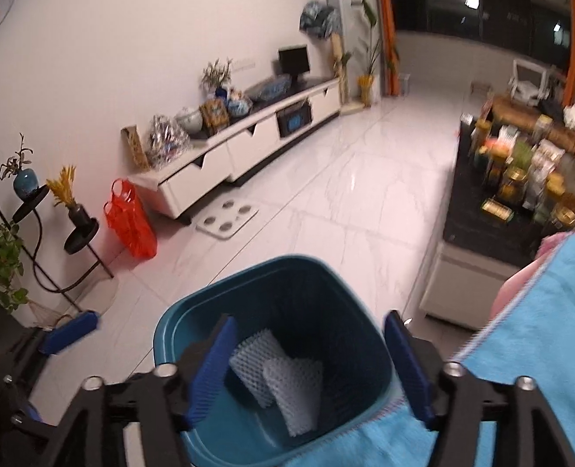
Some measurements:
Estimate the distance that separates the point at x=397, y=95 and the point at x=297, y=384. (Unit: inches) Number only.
142.6
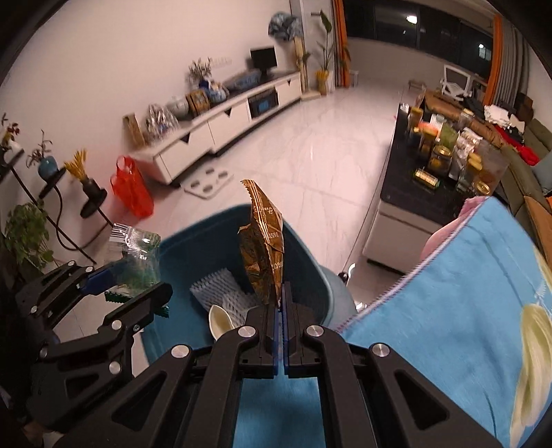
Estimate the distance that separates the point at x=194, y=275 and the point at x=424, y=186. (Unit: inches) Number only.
30.9
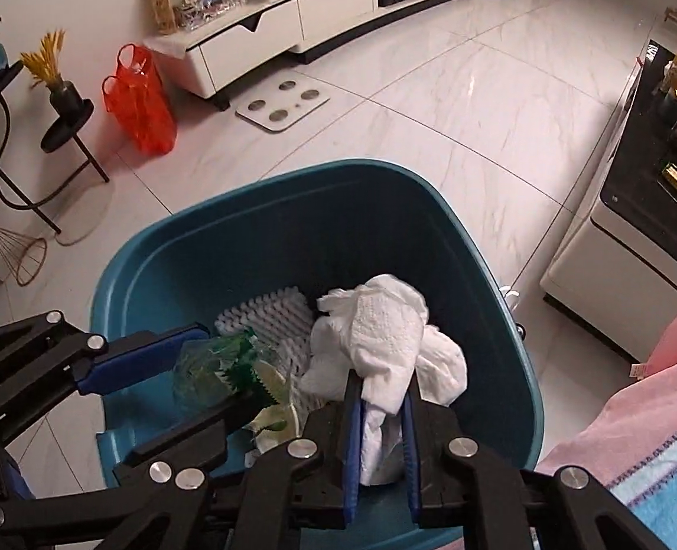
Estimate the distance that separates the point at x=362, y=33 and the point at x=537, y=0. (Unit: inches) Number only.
62.9
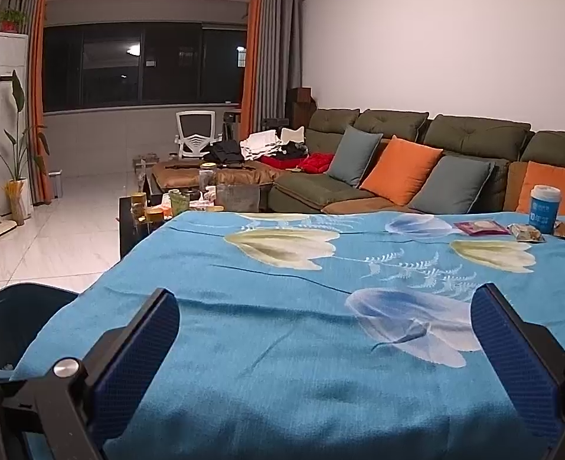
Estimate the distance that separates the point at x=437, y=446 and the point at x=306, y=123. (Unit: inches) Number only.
142.3
